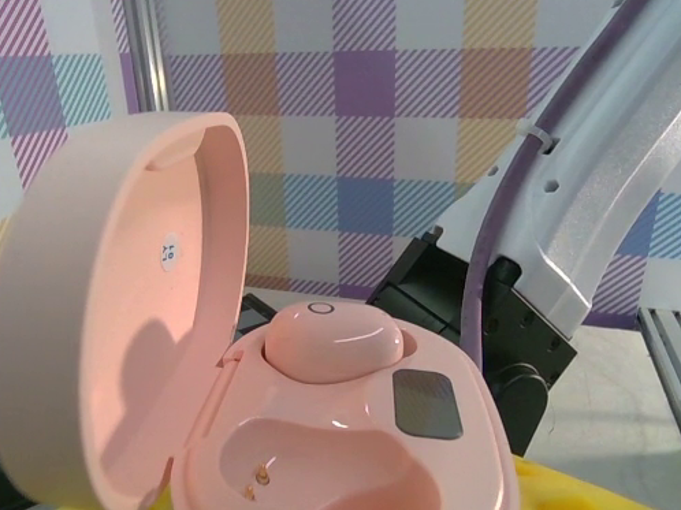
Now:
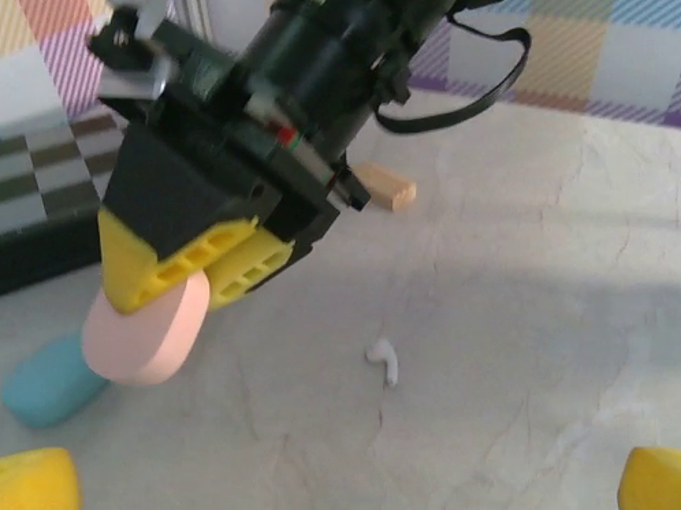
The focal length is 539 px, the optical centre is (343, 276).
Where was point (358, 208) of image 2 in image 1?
hidden
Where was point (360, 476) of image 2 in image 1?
out of view
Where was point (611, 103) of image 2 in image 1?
hidden
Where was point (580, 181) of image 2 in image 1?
hidden
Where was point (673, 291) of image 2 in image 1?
[595, 463]
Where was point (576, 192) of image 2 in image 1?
hidden
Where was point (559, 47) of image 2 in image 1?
hidden
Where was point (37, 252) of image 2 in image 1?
hidden
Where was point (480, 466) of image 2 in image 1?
out of view
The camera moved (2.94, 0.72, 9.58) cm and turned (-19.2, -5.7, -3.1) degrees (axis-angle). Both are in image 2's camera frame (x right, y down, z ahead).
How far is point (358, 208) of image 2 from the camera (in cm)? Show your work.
In image 1: hidden, so can't triangulate
Depth ~ 25.5 cm
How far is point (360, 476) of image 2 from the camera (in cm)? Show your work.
In image 1: out of view, so can't triangulate
Depth ~ 28.1 cm
